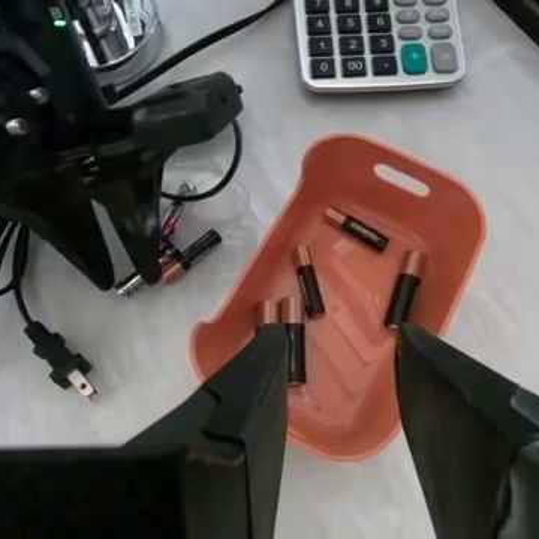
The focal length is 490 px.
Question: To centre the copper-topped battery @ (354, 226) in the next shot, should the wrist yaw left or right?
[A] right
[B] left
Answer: A

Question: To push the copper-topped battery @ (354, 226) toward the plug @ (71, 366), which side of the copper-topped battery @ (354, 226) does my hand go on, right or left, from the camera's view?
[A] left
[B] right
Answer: B

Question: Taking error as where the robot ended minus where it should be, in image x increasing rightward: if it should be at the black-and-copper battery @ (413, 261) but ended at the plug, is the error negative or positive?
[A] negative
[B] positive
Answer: A

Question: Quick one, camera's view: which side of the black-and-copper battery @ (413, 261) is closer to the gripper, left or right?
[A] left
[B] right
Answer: A

